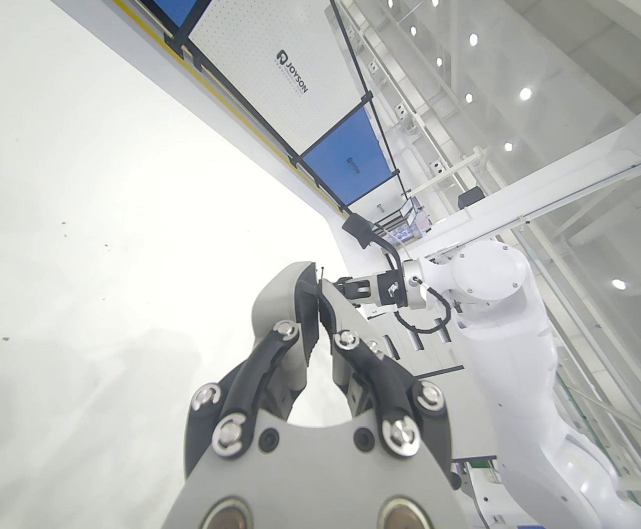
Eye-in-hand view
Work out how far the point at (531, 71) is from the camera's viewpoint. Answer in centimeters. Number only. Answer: 255.4
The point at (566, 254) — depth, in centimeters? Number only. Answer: 343.4
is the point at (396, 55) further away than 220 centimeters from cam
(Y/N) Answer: Y.
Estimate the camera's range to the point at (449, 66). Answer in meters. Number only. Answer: 3.728
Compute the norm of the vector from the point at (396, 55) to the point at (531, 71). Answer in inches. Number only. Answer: 107.9
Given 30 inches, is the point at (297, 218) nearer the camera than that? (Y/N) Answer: Y.
